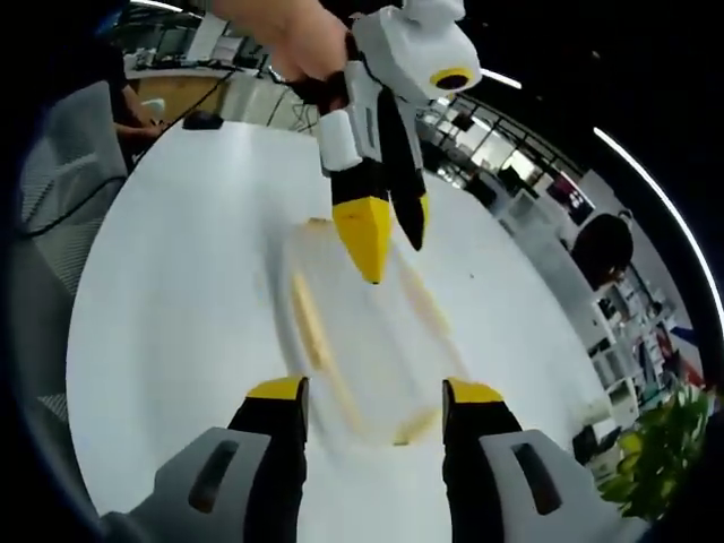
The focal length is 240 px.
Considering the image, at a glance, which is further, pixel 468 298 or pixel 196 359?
pixel 468 298

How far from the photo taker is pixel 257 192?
0.297 metres

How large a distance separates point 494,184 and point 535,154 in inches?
73.75

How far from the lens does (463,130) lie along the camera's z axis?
3.985m

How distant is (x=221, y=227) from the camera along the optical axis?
0.749ft

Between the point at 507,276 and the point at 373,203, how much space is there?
1.818 ft

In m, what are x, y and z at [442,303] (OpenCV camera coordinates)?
(0.100, 0.041, 0.332)

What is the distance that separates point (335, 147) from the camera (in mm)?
108

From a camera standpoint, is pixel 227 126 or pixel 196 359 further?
pixel 227 126

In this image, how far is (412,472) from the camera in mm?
154

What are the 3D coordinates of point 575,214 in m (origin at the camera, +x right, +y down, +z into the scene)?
(2.511, -0.757, 2.114)

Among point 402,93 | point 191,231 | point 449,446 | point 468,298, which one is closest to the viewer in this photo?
point 449,446

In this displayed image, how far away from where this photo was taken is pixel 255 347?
0.171 m

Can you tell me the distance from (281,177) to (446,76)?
0.314 metres

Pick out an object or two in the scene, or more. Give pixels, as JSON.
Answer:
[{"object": "grey mesh chair", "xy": [63, 147]}]

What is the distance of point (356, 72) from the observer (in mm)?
100

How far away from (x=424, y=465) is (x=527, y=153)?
6.234m

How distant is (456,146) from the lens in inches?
179.65
